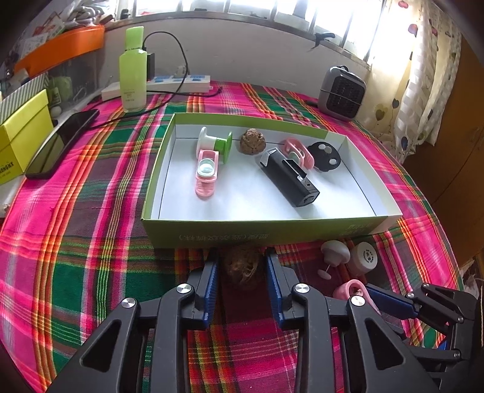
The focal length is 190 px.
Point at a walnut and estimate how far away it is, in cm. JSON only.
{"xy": [253, 142], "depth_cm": 19.3}
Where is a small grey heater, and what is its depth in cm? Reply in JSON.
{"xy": [341, 93], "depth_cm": 34.4}
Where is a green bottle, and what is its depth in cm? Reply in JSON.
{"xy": [135, 82], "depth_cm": 21.6}
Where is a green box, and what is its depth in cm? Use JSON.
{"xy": [246, 209], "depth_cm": 16.1}
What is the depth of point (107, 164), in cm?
16.8
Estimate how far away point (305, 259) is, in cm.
14.1
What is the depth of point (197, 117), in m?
0.19
